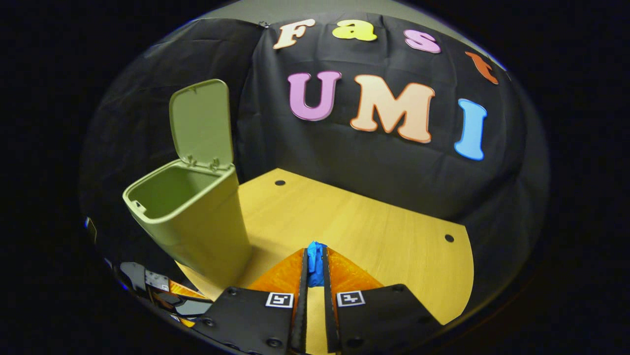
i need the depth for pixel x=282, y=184 About 82 centimeters.
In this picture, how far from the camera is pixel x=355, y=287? About 8 centimeters.
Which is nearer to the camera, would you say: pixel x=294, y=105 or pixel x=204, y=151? Pixel x=204, y=151.
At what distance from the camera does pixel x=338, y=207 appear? About 67 centimeters.
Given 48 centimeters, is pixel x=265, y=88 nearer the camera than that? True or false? False.
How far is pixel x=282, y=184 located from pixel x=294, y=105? About 49 centimeters.
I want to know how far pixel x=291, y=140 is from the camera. About 87 centimeters.
